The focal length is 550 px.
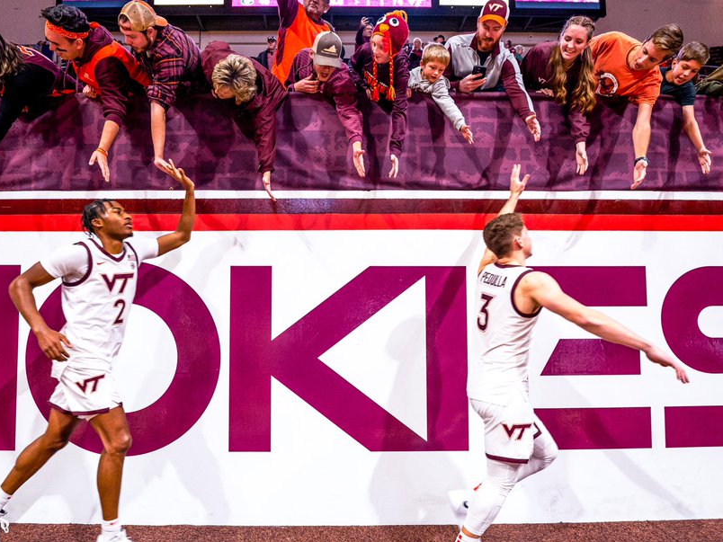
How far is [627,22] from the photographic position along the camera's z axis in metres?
12.5

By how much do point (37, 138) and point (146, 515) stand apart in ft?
8.32

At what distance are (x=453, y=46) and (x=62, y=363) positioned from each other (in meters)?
3.23

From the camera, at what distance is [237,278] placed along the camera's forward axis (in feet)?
11.7

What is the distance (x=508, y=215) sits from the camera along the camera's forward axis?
2.89 m

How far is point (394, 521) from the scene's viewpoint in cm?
349

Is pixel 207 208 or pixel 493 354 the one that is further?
pixel 207 208

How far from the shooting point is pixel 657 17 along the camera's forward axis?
40.9ft

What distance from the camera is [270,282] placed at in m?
3.57

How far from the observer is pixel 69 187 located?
3511 mm

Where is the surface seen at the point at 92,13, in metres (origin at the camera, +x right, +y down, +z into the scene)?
(-4.68, -4.48, 9.20)

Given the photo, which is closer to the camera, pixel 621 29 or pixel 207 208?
pixel 207 208

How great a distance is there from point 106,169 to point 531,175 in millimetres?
2749

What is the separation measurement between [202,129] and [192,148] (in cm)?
14

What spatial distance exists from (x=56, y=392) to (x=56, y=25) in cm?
221

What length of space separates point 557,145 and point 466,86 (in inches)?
29.3

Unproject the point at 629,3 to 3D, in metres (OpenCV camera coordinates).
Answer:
(5.89, -5.95, 12.49)

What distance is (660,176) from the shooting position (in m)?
3.87

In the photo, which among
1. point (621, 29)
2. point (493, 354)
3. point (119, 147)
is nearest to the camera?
point (493, 354)

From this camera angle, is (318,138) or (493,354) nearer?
(493,354)

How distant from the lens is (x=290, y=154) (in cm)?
365

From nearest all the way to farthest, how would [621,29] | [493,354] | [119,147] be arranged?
1. [493,354]
2. [119,147]
3. [621,29]

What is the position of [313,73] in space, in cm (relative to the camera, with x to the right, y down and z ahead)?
(-33, -135, 372)
